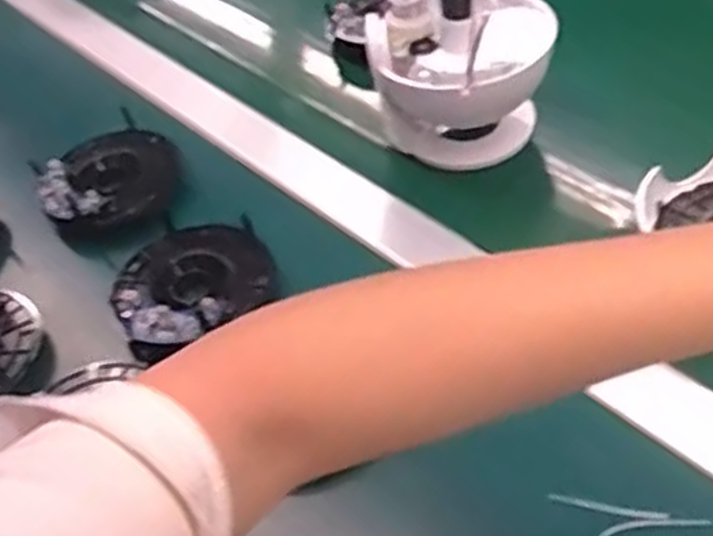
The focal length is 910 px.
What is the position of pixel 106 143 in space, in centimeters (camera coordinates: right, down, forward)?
(-18.4, -9.1, 67.0)

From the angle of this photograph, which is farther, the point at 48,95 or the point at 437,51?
the point at 48,95

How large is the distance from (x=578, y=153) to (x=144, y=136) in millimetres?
836

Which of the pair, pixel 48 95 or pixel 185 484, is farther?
pixel 48 95

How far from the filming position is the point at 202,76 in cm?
137.6

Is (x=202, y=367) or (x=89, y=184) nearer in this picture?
(x=202, y=367)

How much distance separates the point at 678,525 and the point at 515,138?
0.299m

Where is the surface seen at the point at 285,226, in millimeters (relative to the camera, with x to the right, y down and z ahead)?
(-51, -30, 653)

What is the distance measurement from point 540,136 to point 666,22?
0.225 m

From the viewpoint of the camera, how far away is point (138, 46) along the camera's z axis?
1.217 m

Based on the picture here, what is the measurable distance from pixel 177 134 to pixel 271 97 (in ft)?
3.074

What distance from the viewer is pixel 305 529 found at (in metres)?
0.449

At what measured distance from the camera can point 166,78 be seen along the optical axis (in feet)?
4.305

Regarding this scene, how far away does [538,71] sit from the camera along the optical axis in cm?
58.5

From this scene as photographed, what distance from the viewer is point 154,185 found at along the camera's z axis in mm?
635

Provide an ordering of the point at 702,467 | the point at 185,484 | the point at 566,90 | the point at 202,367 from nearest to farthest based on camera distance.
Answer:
the point at 185,484
the point at 202,367
the point at 702,467
the point at 566,90

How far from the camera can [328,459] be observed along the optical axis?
30.5 cm

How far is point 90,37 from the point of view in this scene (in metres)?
1.147

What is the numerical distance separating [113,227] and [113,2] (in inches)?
24.53

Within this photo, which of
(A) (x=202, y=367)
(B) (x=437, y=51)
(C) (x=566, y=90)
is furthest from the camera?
(C) (x=566, y=90)

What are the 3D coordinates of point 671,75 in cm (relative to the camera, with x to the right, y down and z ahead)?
(43.3, -26.5, 126.8)

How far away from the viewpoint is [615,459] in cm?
44.4

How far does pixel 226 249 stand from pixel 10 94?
0.308 m
